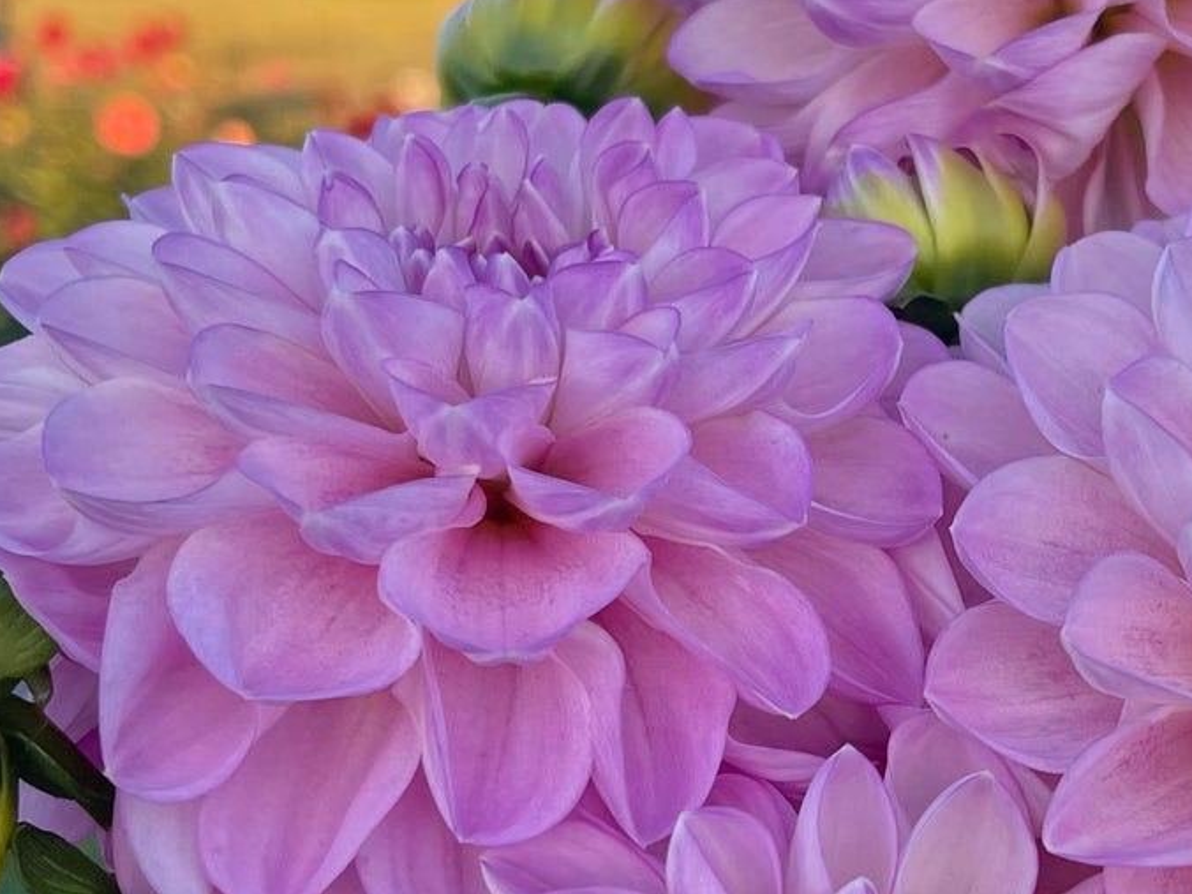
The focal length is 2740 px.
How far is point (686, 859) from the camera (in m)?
0.252
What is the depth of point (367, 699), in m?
0.260
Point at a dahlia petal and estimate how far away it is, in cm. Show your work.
Position in the image: (506, 582)
Edge pixels: (385, 595), (644, 565)
Size in pixels = sqrt((644 - 385)**2 + (595 - 565)**2) = 261 px
True size ~ 2.4 cm
Distance = focal length * true size / size in pixels = 2740 * 2.4 / 261 = 25.2 cm
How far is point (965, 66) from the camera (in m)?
0.303
